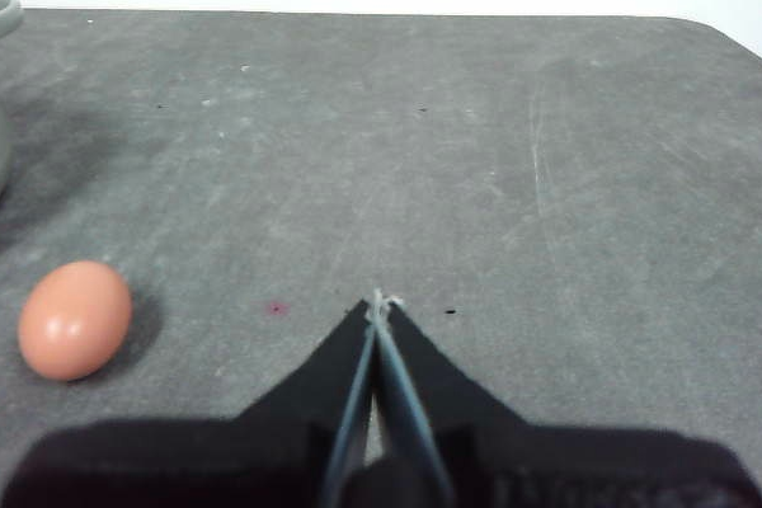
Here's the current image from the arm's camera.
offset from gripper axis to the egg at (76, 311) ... Left: 12.8 centimeters / down: 5.8 centimeters.
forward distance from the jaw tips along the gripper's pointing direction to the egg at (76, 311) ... 10.4 centimeters.
